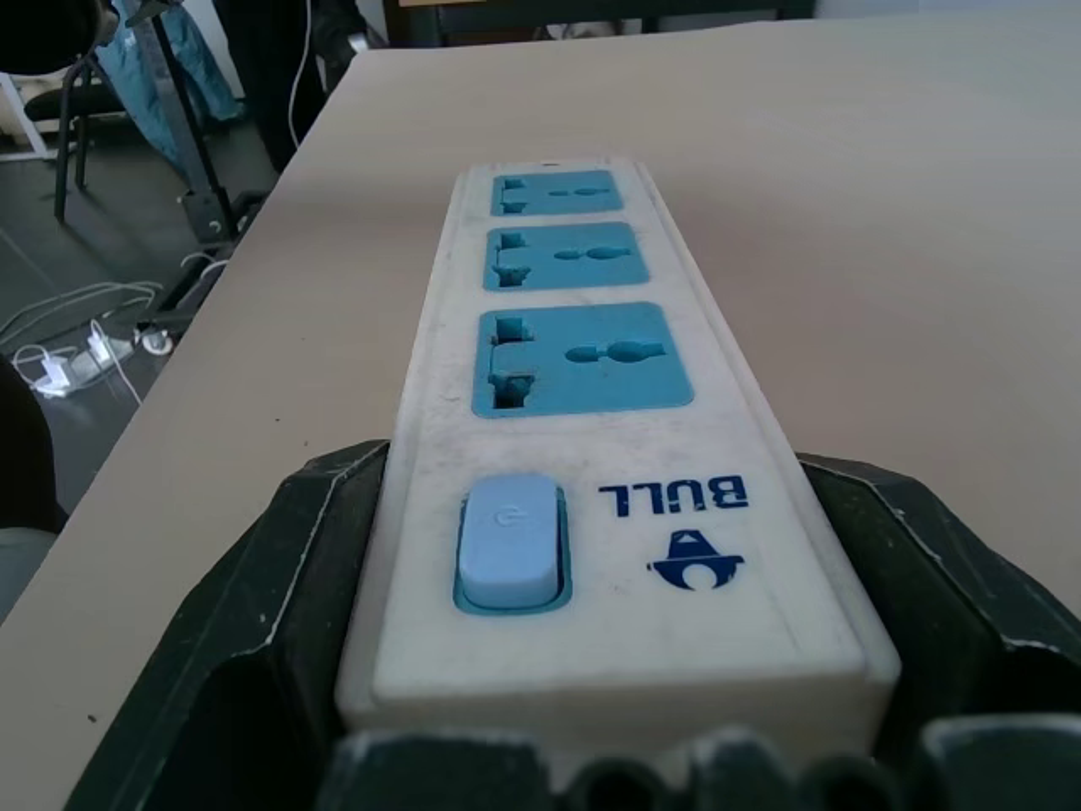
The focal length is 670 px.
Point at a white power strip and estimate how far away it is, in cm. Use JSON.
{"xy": [700, 607], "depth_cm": 6.7}
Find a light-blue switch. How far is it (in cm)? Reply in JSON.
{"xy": [509, 549], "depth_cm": 7.1}
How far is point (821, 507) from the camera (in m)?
0.082
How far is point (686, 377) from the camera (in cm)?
10.1
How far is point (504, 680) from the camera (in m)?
0.063
